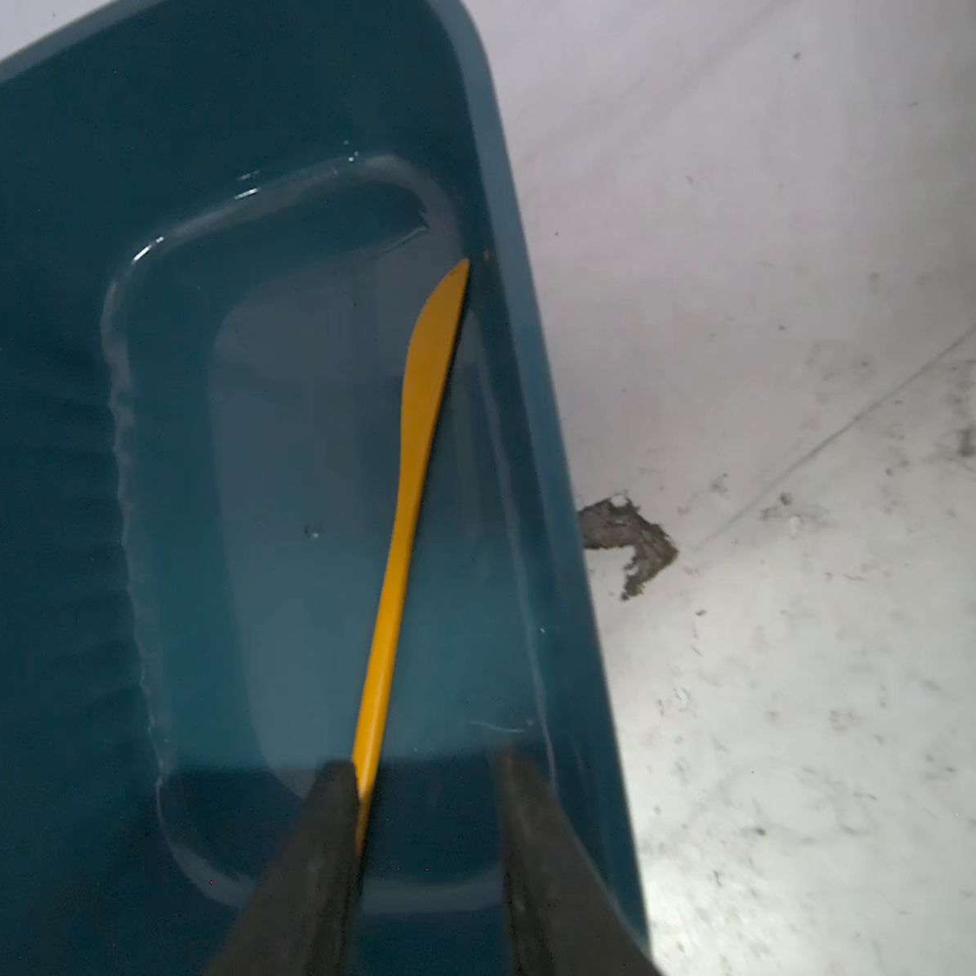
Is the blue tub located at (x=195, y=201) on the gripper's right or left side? left
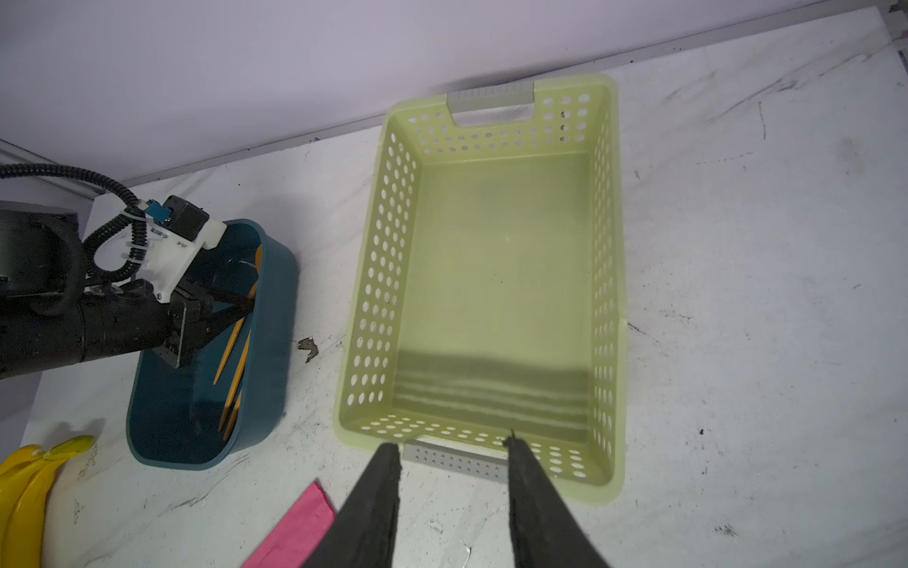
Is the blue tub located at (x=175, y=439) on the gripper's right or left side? left
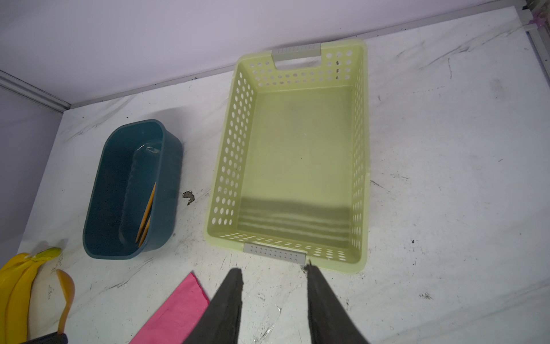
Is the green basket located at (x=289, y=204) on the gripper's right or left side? right
